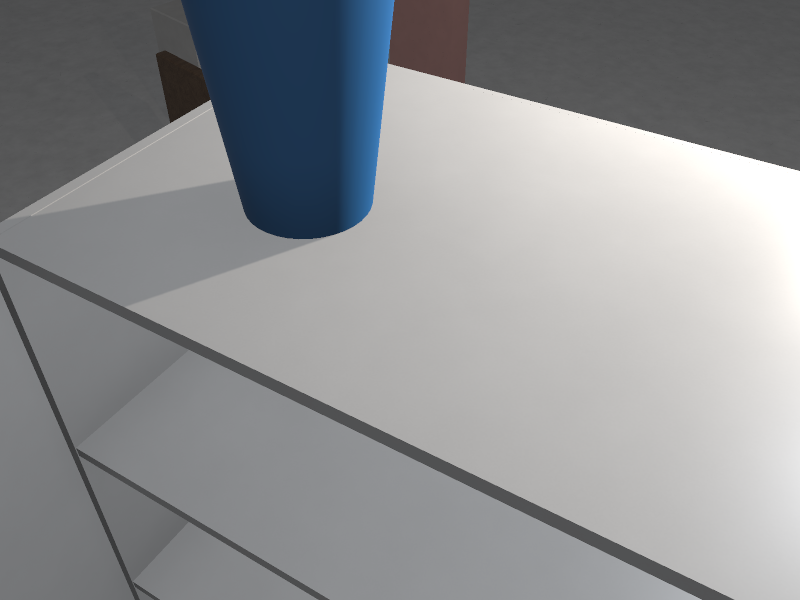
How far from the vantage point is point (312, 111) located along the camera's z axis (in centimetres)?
27.8

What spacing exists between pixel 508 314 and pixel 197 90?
1.886 m

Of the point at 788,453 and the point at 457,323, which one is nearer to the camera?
the point at 788,453

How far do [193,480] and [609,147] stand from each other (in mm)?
261

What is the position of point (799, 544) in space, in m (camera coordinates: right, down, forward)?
(0.109, 0.067, 0.216)

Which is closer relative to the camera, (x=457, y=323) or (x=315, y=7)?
(x=315, y=7)

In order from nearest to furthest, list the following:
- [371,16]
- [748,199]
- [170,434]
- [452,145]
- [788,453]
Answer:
[788,453]
[371,16]
[748,199]
[452,145]
[170,434]

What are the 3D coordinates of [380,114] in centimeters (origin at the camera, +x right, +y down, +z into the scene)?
(-0.8, -7.2, 30.8)

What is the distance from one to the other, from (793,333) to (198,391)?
299 millimetres

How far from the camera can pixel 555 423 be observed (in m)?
0.248

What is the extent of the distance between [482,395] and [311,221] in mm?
106

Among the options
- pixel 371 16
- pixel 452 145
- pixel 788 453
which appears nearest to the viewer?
pixel 788 453

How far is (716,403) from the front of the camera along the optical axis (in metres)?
0.254

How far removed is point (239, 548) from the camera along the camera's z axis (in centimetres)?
36.6

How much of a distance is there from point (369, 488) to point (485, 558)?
0.066 meters

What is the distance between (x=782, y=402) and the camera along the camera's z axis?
0.255m

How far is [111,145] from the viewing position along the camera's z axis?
8.815 feet

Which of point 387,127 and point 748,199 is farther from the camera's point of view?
point 387,127

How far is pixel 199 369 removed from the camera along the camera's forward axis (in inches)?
17.72

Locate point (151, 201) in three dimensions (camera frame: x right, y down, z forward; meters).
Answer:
(-0.108, -0.043, 0.343)

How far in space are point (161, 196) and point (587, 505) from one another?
0.225 metres

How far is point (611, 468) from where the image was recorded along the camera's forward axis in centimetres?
23.5

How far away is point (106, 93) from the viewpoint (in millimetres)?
2982
